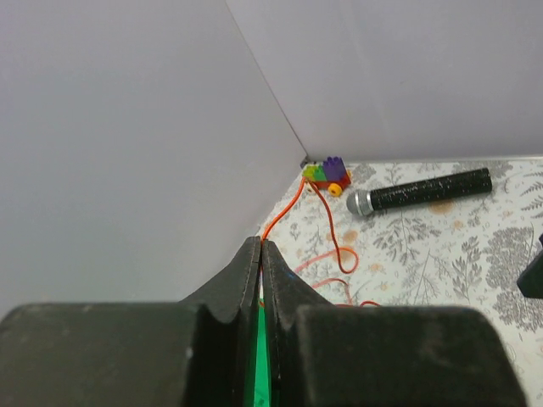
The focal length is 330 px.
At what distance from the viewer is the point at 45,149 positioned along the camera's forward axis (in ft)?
1.585

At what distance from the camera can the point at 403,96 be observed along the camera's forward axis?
625 mm

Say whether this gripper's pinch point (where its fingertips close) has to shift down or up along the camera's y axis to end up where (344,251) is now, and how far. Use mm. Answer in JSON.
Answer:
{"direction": "down", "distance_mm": 61}

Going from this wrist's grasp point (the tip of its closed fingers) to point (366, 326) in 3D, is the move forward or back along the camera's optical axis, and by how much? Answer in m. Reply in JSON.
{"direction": "back", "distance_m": 0.117}

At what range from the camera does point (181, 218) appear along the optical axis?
0.646 metres

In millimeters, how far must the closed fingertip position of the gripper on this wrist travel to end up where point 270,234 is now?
582

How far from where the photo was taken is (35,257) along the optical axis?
0.482 meters

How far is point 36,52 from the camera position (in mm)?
467

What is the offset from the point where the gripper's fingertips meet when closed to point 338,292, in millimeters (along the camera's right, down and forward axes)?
(120, 119, 383)

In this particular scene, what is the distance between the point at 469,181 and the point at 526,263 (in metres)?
0.151

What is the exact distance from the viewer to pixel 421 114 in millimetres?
631

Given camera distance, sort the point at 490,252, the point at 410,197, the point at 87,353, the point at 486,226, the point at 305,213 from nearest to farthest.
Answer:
the point at 87,353, the point at 490,252, the point at 486,226, the point at 410,197, the point at 305,213

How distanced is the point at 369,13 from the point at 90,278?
2.089 feet

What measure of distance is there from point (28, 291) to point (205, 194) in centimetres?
33.7

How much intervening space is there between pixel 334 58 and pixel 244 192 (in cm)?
33.2

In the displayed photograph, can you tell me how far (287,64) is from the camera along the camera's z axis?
717mm

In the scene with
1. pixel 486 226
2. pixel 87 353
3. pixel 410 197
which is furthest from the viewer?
pixel 410 197

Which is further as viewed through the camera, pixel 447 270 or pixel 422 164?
pixel 422 164

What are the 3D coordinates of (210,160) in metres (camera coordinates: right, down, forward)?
(-0.111, -0.094, 0.685)

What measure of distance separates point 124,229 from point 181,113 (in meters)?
0.241

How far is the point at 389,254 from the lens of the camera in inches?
21.10

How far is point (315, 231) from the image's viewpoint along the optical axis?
0.663 m

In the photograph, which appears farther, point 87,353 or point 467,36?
point 467,36

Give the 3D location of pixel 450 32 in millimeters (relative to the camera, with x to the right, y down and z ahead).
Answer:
(287, -269, 508)

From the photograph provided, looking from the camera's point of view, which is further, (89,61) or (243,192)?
(243,192)

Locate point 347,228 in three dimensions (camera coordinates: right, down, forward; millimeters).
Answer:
(155, 41, 625)

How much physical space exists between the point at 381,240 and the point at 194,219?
0.355 m
